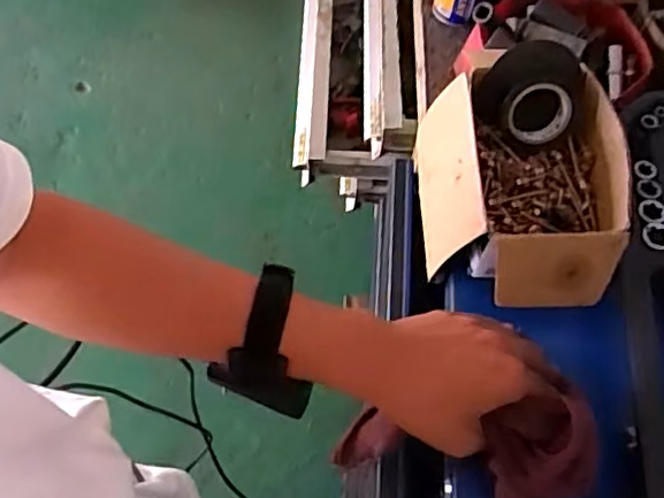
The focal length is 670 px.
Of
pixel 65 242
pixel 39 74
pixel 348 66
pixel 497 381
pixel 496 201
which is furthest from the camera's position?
pixel 39 74

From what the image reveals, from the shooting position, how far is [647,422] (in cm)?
48.5

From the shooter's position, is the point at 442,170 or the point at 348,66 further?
the point at 348,66

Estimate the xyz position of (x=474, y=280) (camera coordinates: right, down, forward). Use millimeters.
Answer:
(118, 25, 563)

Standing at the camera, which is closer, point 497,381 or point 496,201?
point 497,381

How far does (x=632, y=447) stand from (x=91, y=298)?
15.33 inches

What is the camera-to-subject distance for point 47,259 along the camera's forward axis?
369 millimetres

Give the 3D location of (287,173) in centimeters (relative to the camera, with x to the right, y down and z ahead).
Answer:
(-11.8, -19.7, 171.5)

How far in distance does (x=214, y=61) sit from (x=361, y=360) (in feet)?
5.894

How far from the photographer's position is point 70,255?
37.1cm

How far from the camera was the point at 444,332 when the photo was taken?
1.436 feet

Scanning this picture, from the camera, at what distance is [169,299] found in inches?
15.41

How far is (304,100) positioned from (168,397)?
24.60 inches

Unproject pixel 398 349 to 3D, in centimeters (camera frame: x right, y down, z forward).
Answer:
(4.1, 6.2, 41.8)

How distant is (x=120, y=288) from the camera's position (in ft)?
1.259

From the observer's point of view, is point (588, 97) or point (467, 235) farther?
point (588, 97)

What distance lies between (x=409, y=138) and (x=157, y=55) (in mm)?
1318

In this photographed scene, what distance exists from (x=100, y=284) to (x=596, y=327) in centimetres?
36.7

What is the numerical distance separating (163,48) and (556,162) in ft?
5.496

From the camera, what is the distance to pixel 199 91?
6.544 feet

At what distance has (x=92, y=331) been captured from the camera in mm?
402

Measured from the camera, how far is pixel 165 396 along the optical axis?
126.5cm

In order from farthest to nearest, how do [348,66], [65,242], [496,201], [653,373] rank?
[348,66]
[496,201]
[653,373]
[65,242]
